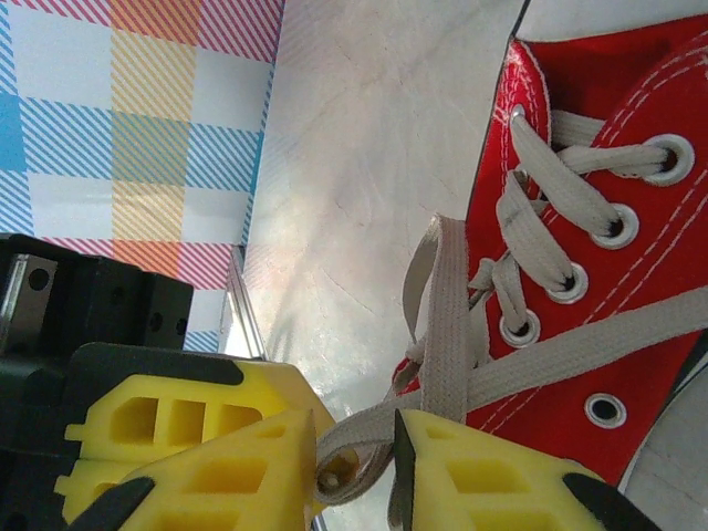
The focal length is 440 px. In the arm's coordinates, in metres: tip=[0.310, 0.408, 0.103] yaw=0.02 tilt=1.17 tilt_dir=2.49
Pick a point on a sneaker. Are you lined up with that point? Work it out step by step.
Sneaker: at (571, 337)
Going straight down, the gripper lands at: (488, 413)
Error right in the picture ≈ 0.023 m
Error up in the picture ≈ 0.019 m
Picture right, in the arm's axes = (cos(yaw), sin(yaw)) = (cos(0.02), sin(0.02)) = (1.000, 0.020)
Picture up, in the arm's axes = (-sin(yaw), cos(yaw)) = (-0.020, 1.000)
Move = error right × picture right + error up × picture up = 0.023 × (1.000, 0.020) + 0.019 × (-0.020, 1.000) = (0.023, 0.019) m
New position = tip + move = (0.310, 0.408) + (0.023, 0.019) = (0.333, 0.427) m
Distance to move = √(0.023² + 0.019²) = 0.030 m
Lined up (within 0.02 m)? 0.030 ≥ 0.02, so no
